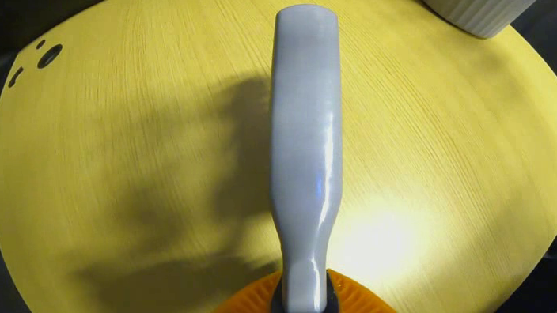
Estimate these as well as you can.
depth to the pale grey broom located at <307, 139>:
10 centimeters
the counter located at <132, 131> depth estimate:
19 centimeters
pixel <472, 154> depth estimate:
20 centimeters
